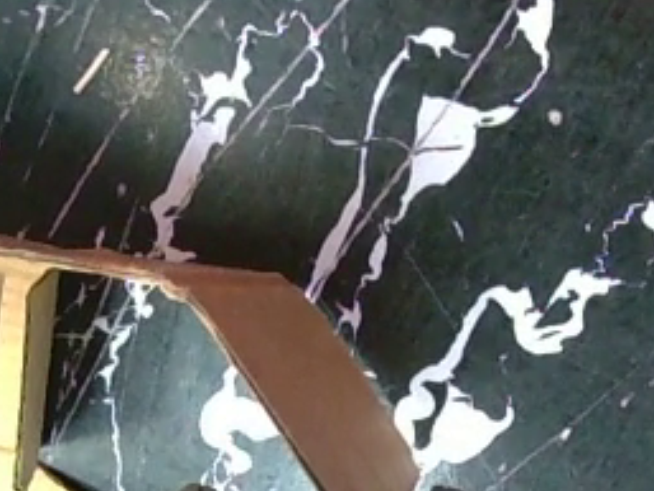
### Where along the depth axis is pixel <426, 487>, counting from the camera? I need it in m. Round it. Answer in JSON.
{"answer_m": 0.22}

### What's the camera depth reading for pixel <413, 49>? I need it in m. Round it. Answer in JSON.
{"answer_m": 0.21}

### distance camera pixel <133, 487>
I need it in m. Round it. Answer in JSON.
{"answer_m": 0.23}

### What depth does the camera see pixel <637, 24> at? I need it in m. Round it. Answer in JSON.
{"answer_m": 0.20}

